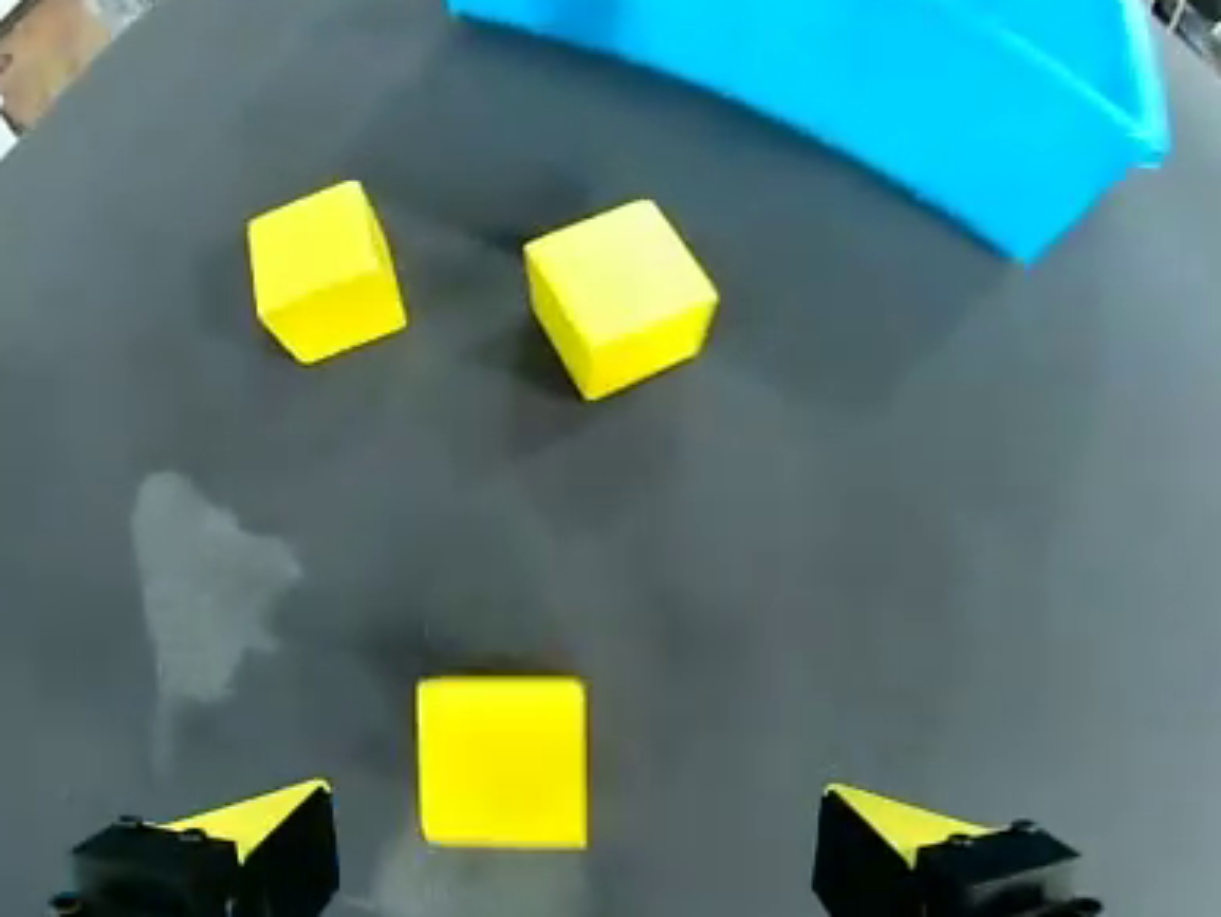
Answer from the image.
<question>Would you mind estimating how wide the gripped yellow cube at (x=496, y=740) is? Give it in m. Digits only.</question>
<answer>0.030</answer>
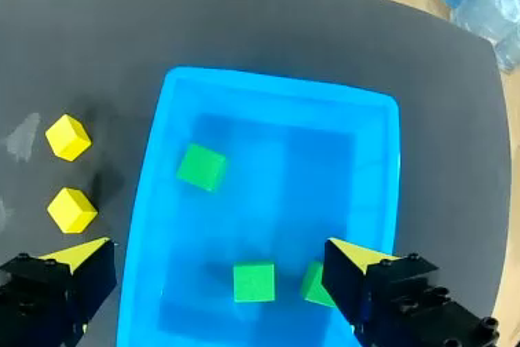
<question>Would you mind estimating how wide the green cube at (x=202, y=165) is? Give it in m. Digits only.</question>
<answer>0.032</answer>
